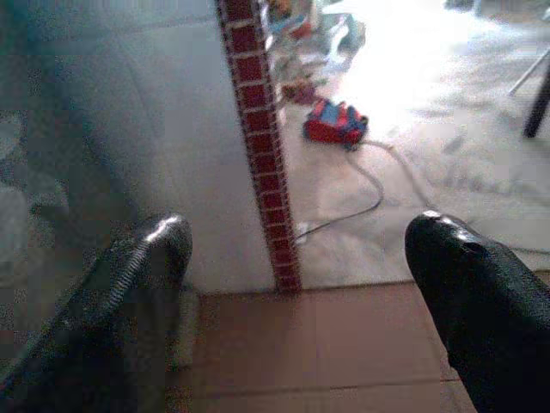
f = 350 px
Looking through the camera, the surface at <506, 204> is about 1110 mm away.
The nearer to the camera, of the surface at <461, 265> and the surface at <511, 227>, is the surface at <461, 265>.
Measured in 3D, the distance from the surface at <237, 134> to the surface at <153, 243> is 603 mm.
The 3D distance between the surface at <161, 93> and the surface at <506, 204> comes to 1067 mm.
